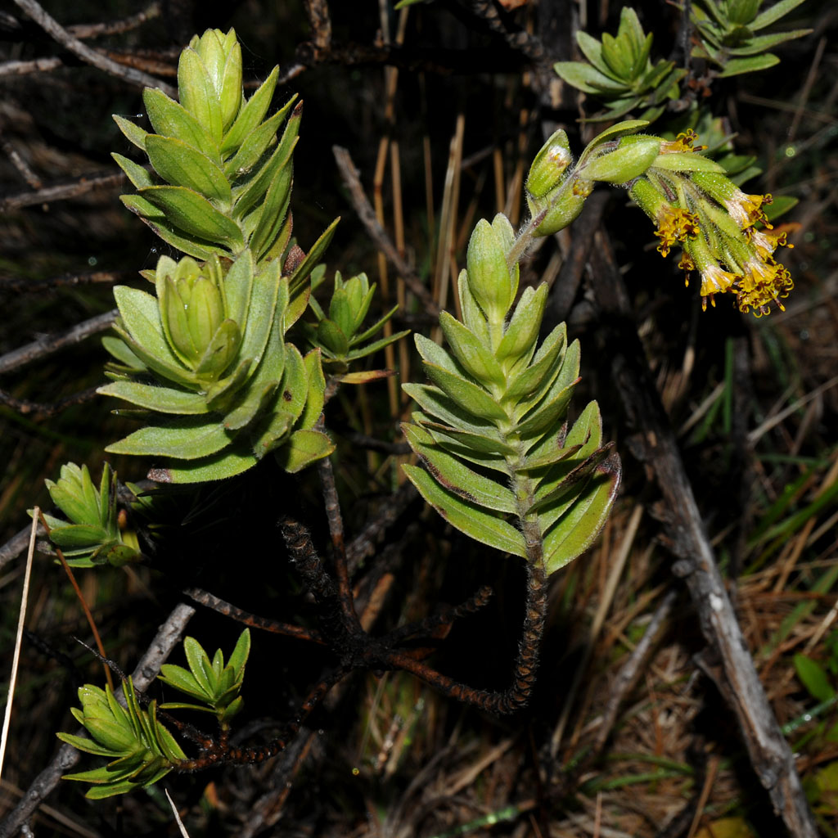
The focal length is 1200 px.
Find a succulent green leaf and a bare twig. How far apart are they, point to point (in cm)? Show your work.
Succulent green leaf: at (175, 441), depth ≈ 32.2 cm
Bare twig: at (337, 538), depth ≈ 38.5 cm
Offset in the image plane ≈ 5.1 cm
Depth offset = 38.5 − 32.2 = 6.3 cm
Distance = √(offset in the image plane² + depth offset²) = √(5.1² + 6.3²) = 8.1 cm
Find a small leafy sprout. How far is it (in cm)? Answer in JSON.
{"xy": [623, 72], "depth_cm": 44.8}
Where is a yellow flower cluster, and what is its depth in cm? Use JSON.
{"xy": [716, 232], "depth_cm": 35.6}
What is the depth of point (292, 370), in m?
0.333
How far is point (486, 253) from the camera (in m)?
0.321
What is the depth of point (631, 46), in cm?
44.0
